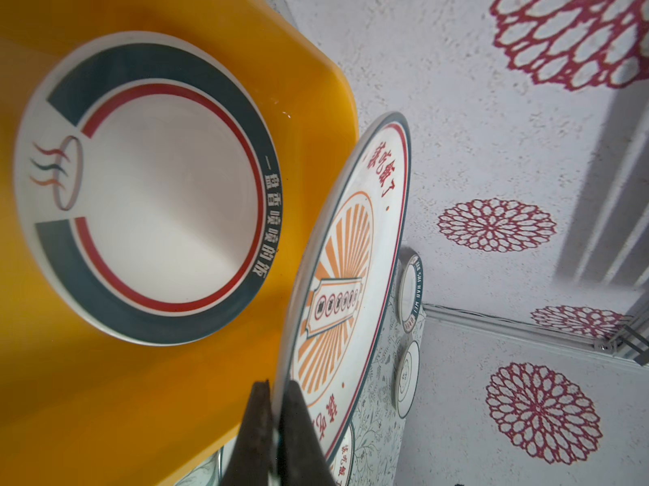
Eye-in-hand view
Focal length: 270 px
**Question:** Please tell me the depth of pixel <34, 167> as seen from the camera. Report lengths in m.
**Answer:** 0.095 meters or so.

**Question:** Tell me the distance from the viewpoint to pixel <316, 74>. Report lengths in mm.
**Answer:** Roughly 223 millimeters from the viewpoint.

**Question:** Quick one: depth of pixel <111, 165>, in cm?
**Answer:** I'd say 12.1 centimeters.

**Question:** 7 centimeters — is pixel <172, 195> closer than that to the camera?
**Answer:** Nope

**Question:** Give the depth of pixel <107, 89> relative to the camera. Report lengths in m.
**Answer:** Its depth is about 0.116 meters.

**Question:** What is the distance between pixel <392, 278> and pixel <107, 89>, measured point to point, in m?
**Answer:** I get 0.216 meters.

